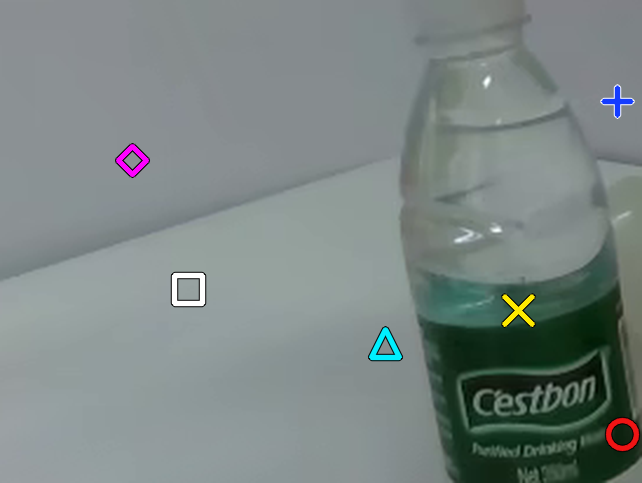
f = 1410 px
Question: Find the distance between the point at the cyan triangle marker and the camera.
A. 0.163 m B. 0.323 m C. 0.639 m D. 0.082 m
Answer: C

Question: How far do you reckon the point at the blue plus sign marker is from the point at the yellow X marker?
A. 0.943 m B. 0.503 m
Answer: B

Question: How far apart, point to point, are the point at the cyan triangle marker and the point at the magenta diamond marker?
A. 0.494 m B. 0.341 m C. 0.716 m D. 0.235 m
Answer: B

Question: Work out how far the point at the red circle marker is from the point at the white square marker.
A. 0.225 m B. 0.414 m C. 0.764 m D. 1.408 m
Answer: B

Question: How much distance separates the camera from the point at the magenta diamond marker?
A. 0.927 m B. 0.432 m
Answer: A

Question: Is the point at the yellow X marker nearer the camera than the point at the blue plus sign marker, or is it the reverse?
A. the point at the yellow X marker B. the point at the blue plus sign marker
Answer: A

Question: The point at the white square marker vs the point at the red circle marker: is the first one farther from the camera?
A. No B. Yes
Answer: B

